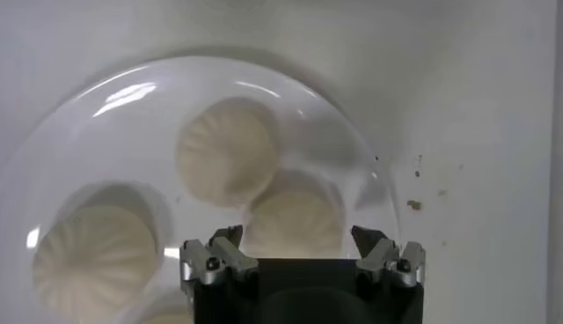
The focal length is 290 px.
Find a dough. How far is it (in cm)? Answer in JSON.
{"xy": [227, 154], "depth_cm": 24.5}
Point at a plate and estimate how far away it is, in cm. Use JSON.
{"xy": [94, 158], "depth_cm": 22.5}
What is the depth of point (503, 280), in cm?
27.8
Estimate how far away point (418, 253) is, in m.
0.161
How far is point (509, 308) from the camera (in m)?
0.277
